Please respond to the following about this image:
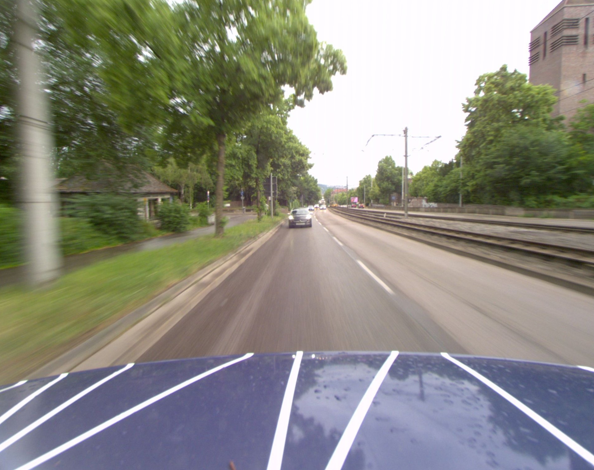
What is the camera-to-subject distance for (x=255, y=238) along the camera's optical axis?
1234cm

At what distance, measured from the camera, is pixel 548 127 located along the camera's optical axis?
29.1 metres

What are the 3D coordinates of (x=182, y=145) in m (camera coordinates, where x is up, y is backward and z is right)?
(4.48, -13.87, -5.72)

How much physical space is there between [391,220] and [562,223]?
12.2 m

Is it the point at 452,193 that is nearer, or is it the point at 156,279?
the point at 156,279

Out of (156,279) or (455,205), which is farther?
(455,205)

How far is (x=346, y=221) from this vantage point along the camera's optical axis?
89.4 ft

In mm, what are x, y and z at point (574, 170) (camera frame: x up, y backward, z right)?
(6289, -26428, 26805)

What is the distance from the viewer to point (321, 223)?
2671 cm

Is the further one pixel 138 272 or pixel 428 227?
pixel 428 227

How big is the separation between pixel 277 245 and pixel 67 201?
21.1 meters

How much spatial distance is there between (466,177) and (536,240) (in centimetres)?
2733

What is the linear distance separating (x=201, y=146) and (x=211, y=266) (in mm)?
8725

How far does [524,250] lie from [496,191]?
2618cm

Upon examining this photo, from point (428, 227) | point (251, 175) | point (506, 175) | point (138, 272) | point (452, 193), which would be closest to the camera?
point (138, 272)

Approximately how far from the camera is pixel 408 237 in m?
12.7

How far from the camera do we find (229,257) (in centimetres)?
833

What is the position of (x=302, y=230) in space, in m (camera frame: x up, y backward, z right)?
(0.35, -18.95, 0.40)

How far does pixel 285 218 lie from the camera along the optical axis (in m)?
31.0

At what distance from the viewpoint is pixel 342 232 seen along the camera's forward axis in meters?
17.9

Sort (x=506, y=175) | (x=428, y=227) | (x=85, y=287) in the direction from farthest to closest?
(x=506, y=175), (x=428, y=227), (x=85, y=287)

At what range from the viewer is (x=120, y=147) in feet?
51.5

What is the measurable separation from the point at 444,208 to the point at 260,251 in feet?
121
